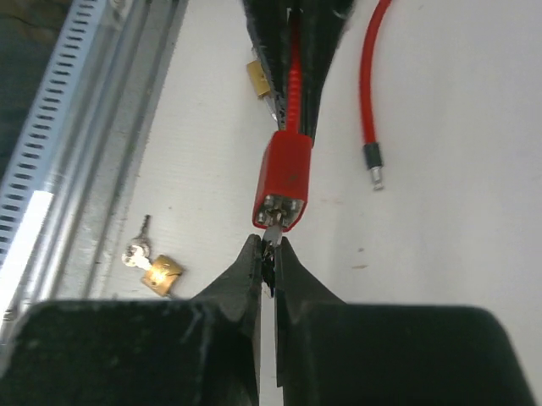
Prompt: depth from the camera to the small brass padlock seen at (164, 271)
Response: 29.9 cm

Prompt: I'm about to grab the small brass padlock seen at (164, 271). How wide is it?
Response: 2.6 cm

